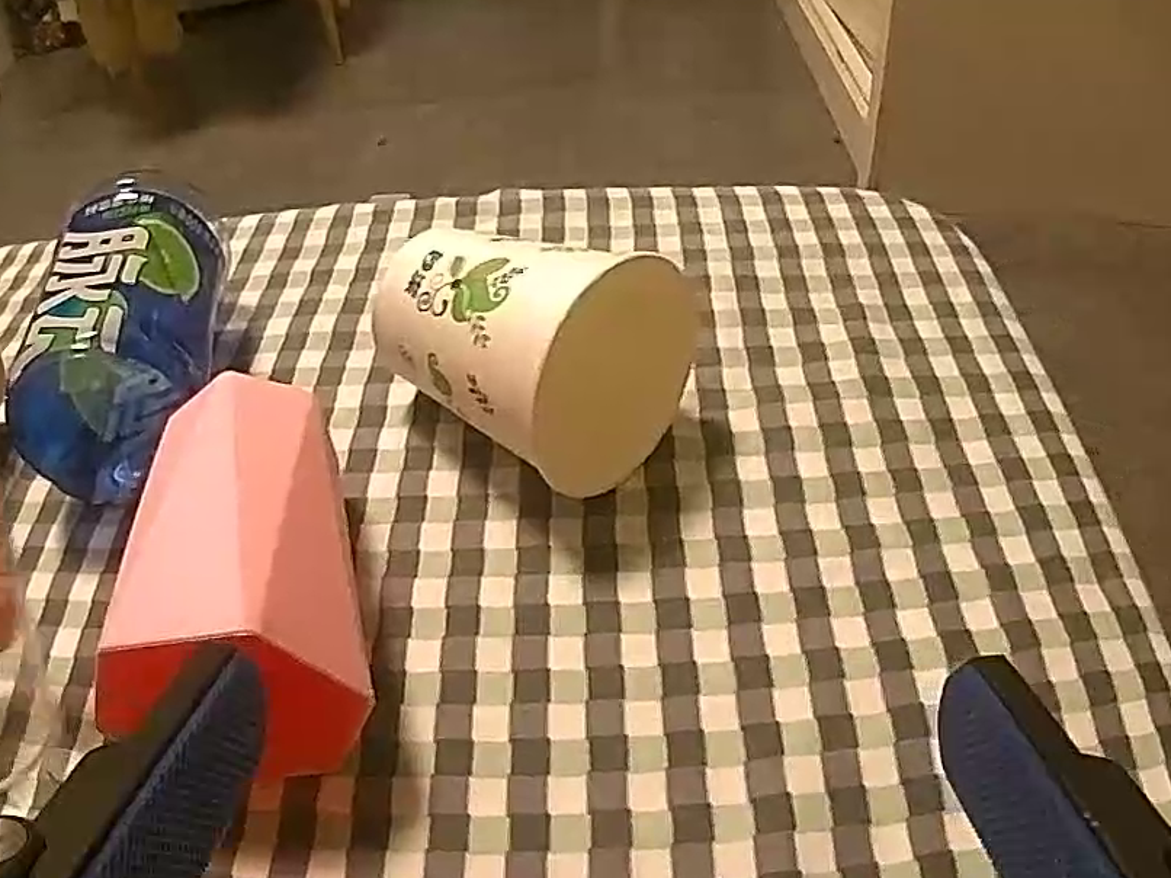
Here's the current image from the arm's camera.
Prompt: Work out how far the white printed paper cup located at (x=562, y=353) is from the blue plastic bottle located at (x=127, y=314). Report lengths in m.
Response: Roughly 0.133 metres.

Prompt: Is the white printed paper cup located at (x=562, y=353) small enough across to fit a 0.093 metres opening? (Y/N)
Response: Y.

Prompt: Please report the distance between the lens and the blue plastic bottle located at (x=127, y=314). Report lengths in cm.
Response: Roughly 23.9 centimetres.

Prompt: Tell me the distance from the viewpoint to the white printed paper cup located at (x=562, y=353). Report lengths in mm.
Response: Roughly 229 millimetres.

